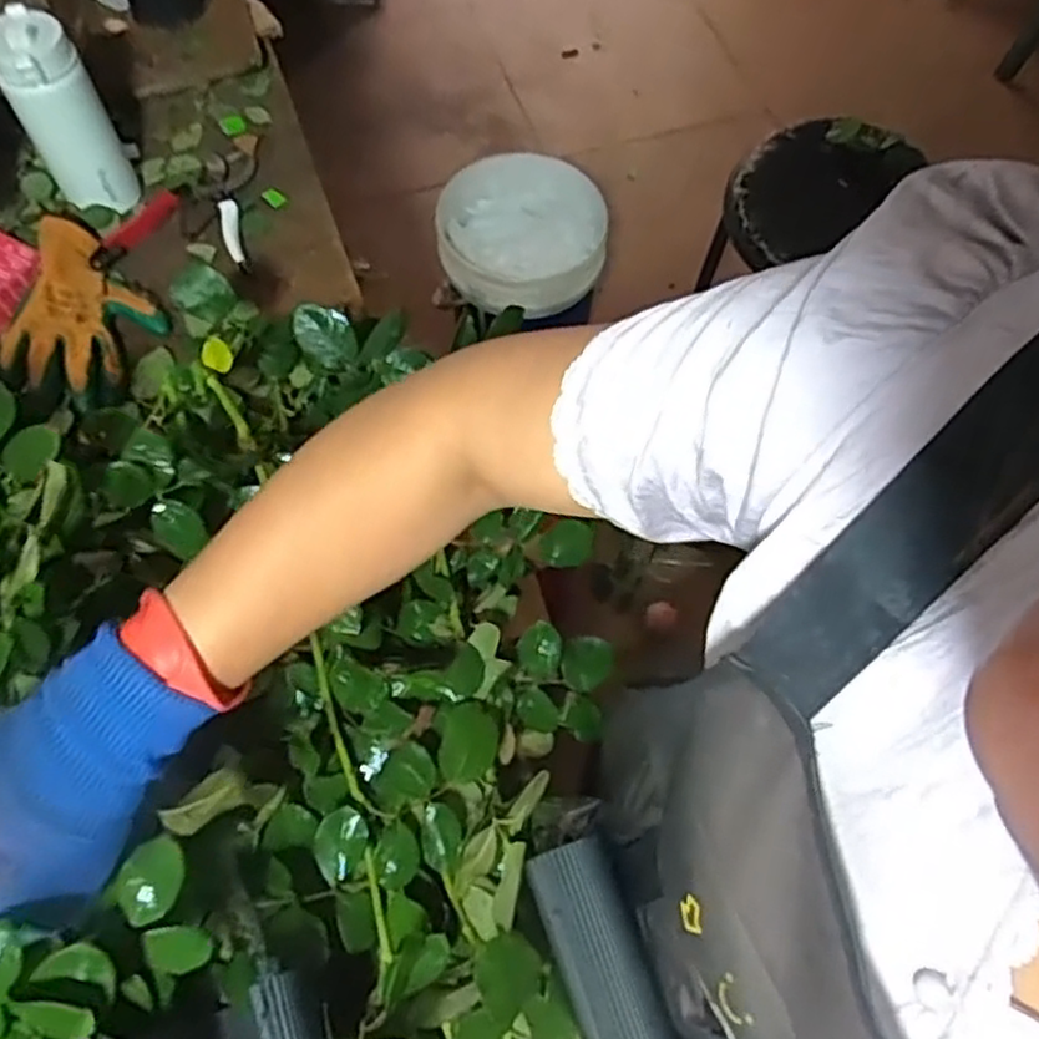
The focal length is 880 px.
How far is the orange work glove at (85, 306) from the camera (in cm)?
82.3
